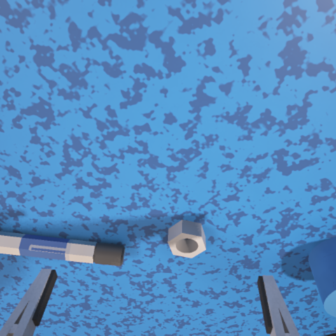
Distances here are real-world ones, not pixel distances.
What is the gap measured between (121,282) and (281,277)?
89 millimetres

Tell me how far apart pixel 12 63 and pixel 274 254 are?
0.474ft

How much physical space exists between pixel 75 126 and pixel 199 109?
47 mm

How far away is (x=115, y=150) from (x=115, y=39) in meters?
0.04

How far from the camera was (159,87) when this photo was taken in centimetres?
11.8

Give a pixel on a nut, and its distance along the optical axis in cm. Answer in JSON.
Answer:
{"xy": [187, 244], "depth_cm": 16.4}

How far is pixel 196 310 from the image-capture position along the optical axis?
0.21 metres

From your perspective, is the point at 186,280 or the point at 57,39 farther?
the point at 186,280

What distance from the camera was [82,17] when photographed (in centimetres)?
10.5

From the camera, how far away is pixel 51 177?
0.480 feet

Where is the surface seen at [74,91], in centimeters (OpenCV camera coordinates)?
(-3.3, -2.7, 12.1)

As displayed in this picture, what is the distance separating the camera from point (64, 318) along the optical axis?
21.9cm

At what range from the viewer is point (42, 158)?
0.459 feet

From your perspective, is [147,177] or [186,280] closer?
[147,177]

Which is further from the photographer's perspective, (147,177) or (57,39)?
(147,177)

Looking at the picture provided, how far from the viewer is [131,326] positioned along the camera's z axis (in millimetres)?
222

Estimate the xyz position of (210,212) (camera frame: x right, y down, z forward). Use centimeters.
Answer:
(2.0, 2.1, 15.5)

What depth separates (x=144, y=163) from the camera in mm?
139

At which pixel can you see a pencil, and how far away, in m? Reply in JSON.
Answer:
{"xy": [38, 246], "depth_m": 0.163}
